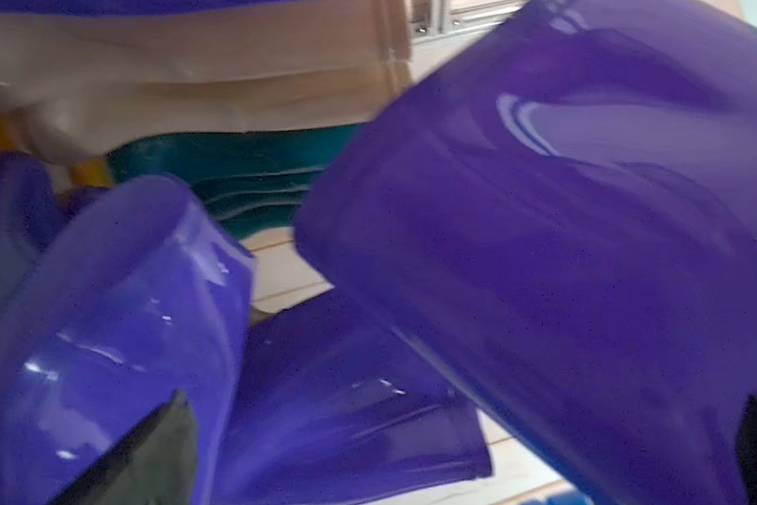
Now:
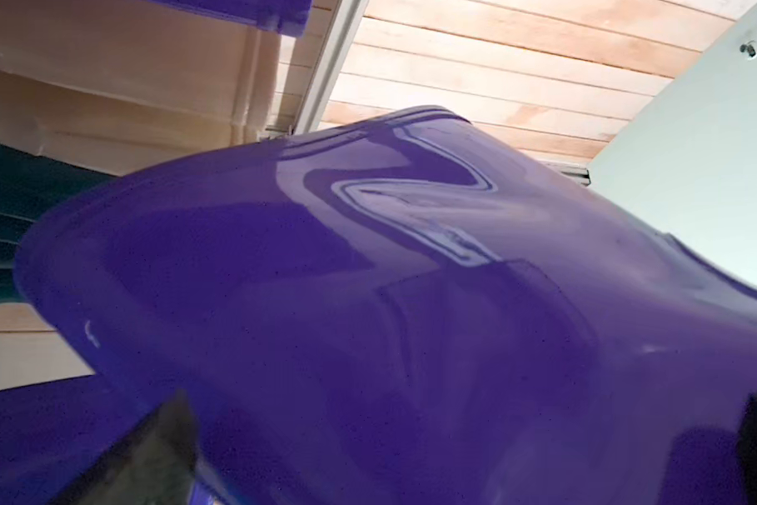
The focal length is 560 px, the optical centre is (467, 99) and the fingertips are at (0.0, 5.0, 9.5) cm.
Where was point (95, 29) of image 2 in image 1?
[246, 24]
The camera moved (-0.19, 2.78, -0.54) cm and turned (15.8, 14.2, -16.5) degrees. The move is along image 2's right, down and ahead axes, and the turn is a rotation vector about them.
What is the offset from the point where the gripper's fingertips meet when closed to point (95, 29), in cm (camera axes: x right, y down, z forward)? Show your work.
Same point in image 1: (246, 24)
Lens distortion: small
With the camera's turn undone = (246, 24) rotated by (-15.8, -14.2, 16.5) degrees = (84, 89)
Parallax in y = 89 − 29 = 60 px
Pixels from centre = 89 − 99 = -10 px
Depth = (focal length × move down − pixels from centre × move ahead) ÷ parallax = (560 × 2.78 − (-10) × (-0.54)) ÷ 60 = (1556.8 − 5.4) ÷ 60 = 1551.4 ÷ 60 = 25.9 cm
Right of the camera ≈ -17.2 cm
Down from the camera ≈ -3.0 cm
From the fingertips = (right, down, depth) − fingertips = (-17.2, -3.0, 25.9) − (0.0, 5.0, 9.5) = (-17.2, -8.0, 16.4) cm
Between the fingers? no
